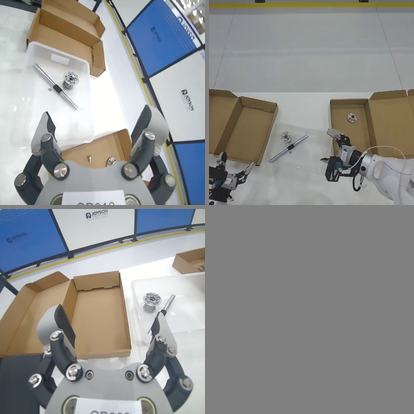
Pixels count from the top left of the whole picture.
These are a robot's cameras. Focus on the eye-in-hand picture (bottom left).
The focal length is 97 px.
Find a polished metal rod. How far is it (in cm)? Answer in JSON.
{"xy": [168, 302], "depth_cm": 34.5}
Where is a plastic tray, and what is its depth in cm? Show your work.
Location: (199, 306)
Edge pixels: (179, 274), (191, 330)
Span in pixels = sqrt((191 - 179)**2 + (330 - 274)**2) = 57 px
True span ~ 18.7 cm
Depth = focal length * true span / span in pixels = 97 * 18.7 / 57 = 31.8 cm
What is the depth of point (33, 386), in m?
0.062
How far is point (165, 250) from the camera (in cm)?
148.6
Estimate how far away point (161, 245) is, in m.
1.597
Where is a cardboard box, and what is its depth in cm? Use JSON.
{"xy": [96, 280], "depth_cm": 41.8}
